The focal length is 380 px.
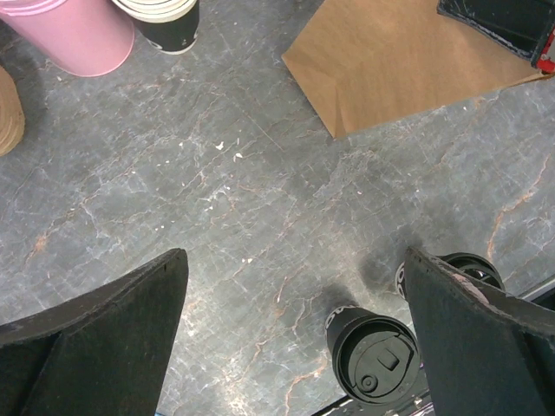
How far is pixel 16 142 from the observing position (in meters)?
0.398

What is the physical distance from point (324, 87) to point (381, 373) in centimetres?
30.0

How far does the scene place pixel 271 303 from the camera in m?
0.463

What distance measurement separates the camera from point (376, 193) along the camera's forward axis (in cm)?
48.0

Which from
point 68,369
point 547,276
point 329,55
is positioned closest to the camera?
point 68,369

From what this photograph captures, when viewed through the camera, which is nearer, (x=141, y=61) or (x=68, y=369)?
(x=68, y=369)

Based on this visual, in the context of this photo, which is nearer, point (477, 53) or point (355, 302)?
point (477, 53)

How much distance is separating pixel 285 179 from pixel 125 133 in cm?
19.8

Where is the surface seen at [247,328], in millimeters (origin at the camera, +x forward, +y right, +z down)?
(460, -36, 147)

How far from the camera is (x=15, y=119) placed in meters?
0.387

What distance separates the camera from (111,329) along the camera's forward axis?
0.091 metres

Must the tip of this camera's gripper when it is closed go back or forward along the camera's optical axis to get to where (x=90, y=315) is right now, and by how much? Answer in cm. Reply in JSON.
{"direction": "back", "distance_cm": 6.3}

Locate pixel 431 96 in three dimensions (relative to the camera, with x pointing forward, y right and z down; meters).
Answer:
(0.257, 0.109, -0.078)

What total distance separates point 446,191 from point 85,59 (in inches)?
18.08

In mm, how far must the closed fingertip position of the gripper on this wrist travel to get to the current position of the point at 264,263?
319

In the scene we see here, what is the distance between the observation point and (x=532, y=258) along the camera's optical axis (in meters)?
0.500

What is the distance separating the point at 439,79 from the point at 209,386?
412 millimetres

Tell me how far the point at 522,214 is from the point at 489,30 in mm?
402

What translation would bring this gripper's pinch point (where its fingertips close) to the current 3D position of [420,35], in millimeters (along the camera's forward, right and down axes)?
(95, 89, -134)

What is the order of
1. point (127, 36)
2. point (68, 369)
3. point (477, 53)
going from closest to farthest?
point (68, 369), point (477, 53), point (127, 36)

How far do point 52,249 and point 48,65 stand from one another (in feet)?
0.697

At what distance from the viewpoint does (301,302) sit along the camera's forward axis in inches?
18.38

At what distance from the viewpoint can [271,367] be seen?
46.1 centimetres

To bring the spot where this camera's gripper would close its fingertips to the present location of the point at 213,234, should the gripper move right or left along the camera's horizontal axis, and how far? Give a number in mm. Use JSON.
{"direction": "left", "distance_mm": 83}

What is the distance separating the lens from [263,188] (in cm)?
46.7

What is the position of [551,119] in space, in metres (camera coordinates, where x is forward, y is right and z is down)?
(0.509, 0.392, -0.127)
